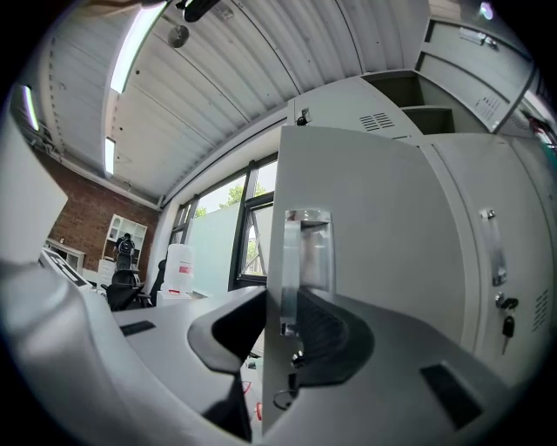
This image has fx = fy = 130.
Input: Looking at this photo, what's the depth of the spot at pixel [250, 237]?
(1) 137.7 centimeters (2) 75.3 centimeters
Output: (1)
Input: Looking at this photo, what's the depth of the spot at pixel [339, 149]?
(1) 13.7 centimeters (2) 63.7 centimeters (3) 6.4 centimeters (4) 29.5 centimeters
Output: (1)
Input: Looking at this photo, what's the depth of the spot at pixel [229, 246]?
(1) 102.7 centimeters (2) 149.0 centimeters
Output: (2)
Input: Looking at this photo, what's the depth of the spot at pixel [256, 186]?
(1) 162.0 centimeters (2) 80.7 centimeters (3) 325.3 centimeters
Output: (1)
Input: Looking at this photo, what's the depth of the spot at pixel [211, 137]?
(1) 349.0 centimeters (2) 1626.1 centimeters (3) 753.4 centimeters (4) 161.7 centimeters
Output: (4)
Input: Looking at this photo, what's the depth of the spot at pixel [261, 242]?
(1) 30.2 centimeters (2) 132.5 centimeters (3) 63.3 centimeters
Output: (2)
